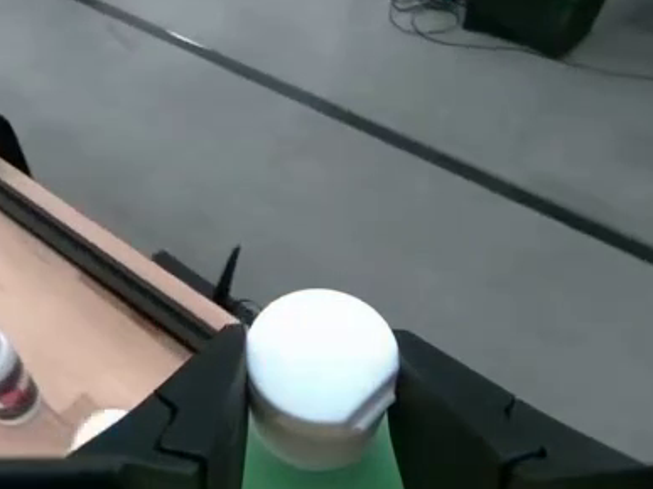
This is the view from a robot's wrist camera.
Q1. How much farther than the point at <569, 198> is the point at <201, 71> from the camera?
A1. 0.32 m

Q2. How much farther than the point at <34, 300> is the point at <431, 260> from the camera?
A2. 1.25 m

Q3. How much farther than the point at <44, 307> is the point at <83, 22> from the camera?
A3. 1.99 m

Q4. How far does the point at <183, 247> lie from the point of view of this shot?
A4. 1.61 m

